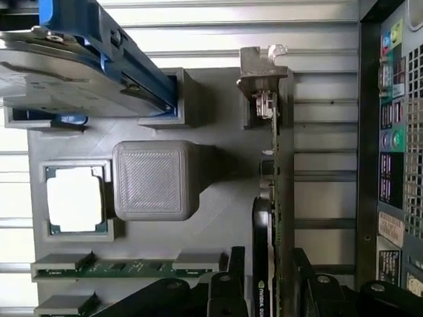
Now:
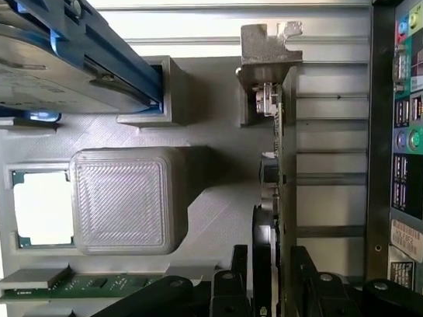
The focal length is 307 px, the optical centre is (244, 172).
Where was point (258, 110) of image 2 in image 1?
[258, 114]
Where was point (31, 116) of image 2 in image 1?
[62, 120]
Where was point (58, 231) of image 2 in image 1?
[85, 219]
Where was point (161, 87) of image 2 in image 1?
[175, 94]
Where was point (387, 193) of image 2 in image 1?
[375, 187]
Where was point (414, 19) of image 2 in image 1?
[394, 34]
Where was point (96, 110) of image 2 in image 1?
[119, 114]
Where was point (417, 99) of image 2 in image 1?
[398, 103]
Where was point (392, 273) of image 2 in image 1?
[380, 261]
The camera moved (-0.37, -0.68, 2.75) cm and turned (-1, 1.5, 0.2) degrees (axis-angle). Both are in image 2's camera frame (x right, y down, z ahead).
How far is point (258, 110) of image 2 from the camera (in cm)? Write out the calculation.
In image 1: (258, 114)
Lens distortion: small
Without the rotation = (258, 114) rotated by (1, -1.5, -0.2) degrees = (250, 108)
Parallax in x = 250 - 258 = -8 px, too small to triangulate
Depth ≈ 15.7 cm
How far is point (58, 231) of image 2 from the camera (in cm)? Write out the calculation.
In image 1: (85, 219)
Lens distortion: small
Without the rotation = (85, 219) rotated by (1, -1.5, -0.2) degrees = (75, 215)
Parallax in x = 75 - 58 = 17 px
Pixels from centre = 75 - 244 = -169 px
Depth = (focal length * move right - pixels from centre * move ahead) / parallax = (307 * (-0.37) - (-169) * 2.75) / 17 = (-113.59 - (-464.75)) / 17 = 351.16 / 17 = 20.7 cm
